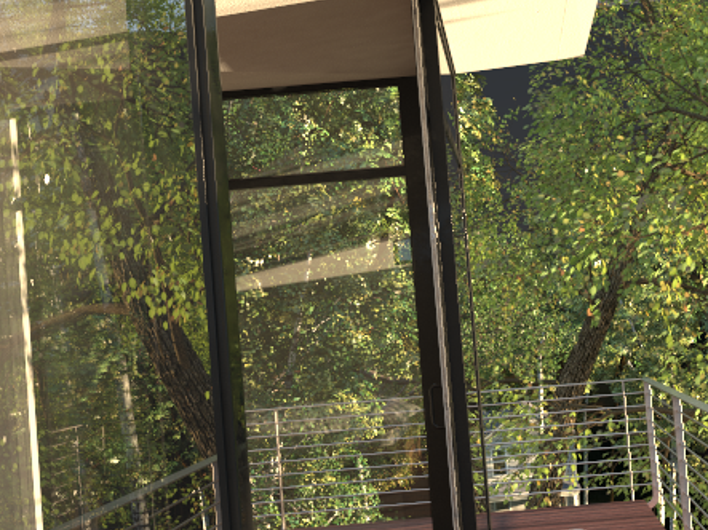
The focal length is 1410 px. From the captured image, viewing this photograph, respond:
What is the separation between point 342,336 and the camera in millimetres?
7182

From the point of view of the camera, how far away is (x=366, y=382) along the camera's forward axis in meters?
7.16

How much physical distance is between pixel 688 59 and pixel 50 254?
11.7 meters

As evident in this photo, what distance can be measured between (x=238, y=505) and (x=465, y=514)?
4308mm

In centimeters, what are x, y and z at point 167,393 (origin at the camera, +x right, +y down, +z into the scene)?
(-12, 8, 91)

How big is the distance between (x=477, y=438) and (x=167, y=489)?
5.45 metres

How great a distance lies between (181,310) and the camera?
38.0 inches

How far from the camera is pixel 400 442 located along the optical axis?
713 centimetres

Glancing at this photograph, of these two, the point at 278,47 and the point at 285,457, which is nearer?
the point at 278,47

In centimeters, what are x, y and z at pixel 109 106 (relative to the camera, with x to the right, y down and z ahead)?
(-14, -9, 83)

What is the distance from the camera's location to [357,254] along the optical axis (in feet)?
23.6

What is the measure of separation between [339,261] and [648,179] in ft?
19.0

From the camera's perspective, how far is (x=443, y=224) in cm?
533

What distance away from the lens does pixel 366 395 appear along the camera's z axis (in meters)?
7.16

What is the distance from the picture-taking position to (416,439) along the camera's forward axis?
7.12 m

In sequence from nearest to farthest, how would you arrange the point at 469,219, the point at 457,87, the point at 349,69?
the point at 349,69
the point at 469,219
the point at 457,87

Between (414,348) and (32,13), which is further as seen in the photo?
(414,348)

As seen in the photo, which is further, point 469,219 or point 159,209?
point 469,219

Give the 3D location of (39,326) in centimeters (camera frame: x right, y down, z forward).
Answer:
(-15, 3, 69)

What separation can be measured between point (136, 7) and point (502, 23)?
5.61 meters

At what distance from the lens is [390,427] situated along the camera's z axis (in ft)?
23.4

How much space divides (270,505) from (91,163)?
653cm

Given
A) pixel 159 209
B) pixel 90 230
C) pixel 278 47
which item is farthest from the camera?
pixel 278 47
